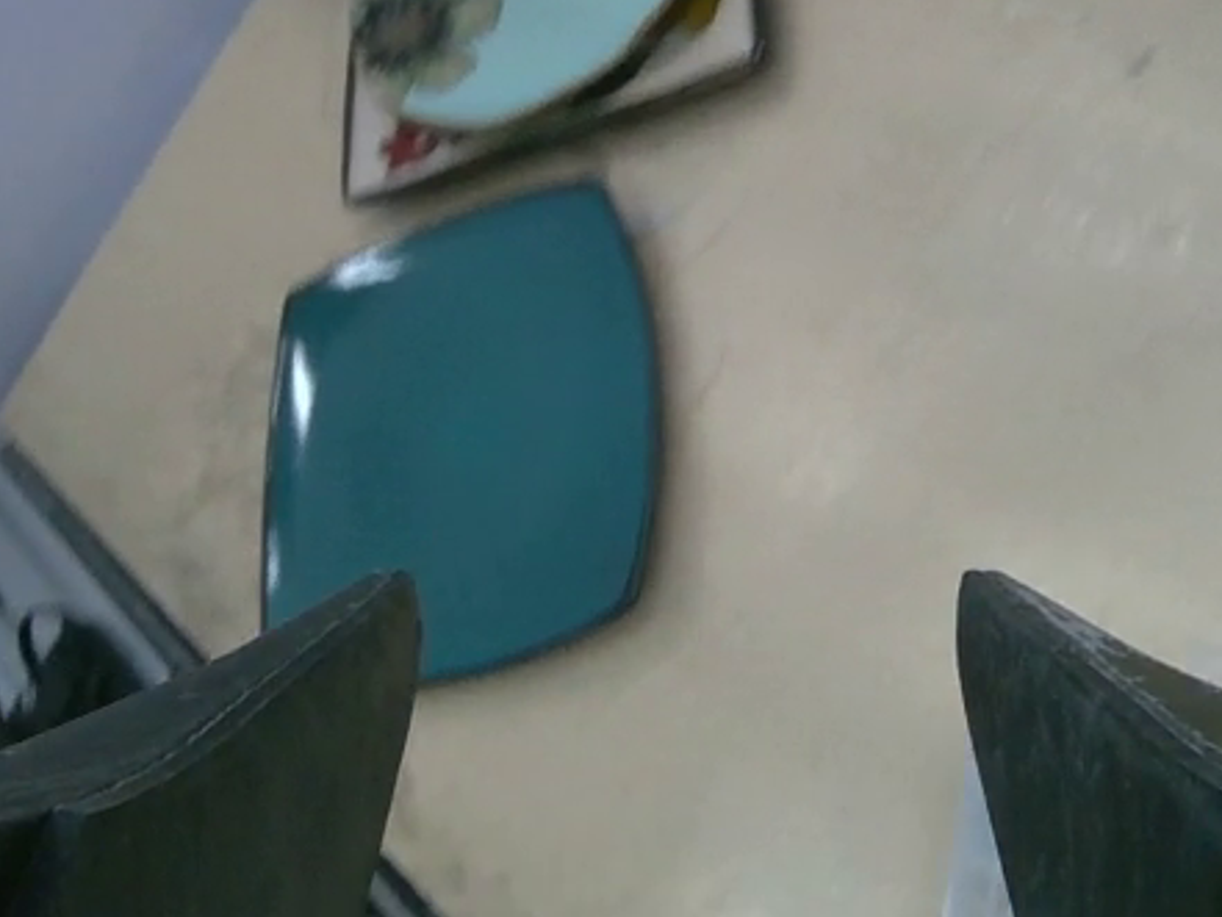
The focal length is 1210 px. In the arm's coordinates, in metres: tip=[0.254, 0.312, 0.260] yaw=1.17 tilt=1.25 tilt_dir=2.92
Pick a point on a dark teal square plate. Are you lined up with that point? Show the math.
Dark teal square plate: pixel (466, 358)
Spot straight below the gripper: (1099, 755)
Error right in the picture ~ -0.214 m
Error up in the picture ~ 0.158 m
Picture right, in the arm's axes = (cos(yaw), sin(yaw)) = (cos(1.17), sin(1.17)) = (0.390, 0.921)
Picture up, in the arm's axes = (-sin(yaw), cos(yaw)) = (-0.921, 0.390)
Move = error right * picture right + error up * picture up = -0.214 * (0.390, 0.921) + 0.158 * (-0.921, 0.390) = (-0.229, -0.135) m
Goal = tip + move = (0.254, 0.312) + (-0.229, -0.135) = (0.025, 0.177) m
Distance to move = sqrt((-0.229)**2 + (-0.135)**2) = 0.266 m
Lined up (within 0.02 m)? 0.266 >= 0.02, so no
